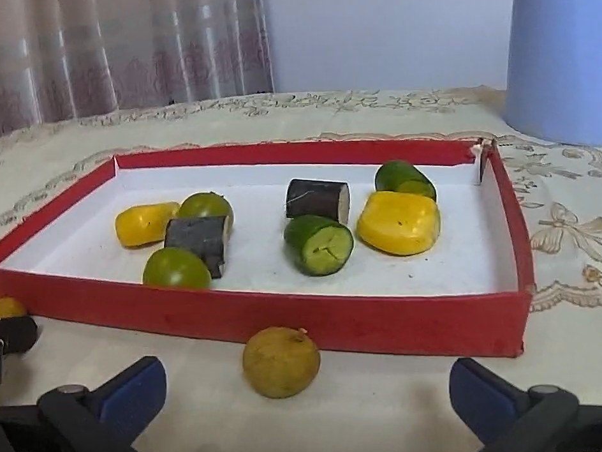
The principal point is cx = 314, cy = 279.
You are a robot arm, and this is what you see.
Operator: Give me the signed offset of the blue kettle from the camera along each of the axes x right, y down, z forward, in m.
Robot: 0.267, -0.172, 0.407
